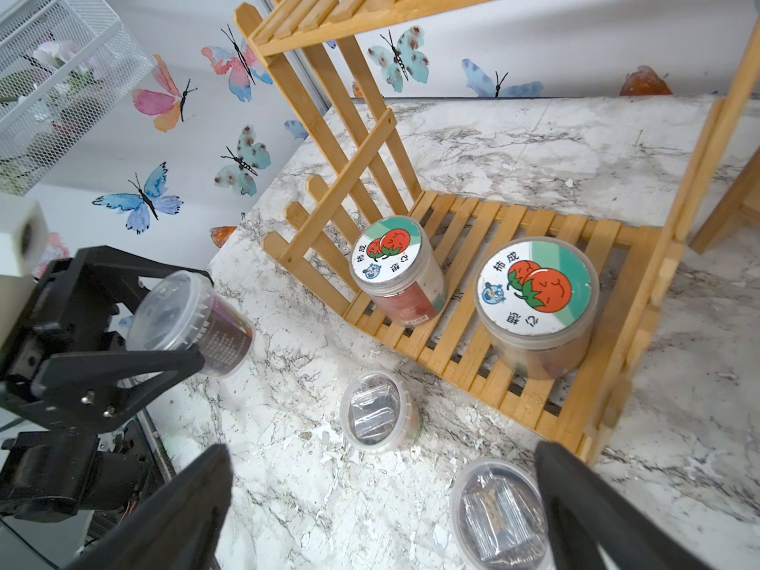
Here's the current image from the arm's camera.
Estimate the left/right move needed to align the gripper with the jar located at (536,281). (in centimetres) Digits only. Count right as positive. 11.8
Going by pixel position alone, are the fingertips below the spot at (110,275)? yes
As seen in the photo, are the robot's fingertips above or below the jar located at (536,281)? below
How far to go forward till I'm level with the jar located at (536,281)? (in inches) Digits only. 6.0
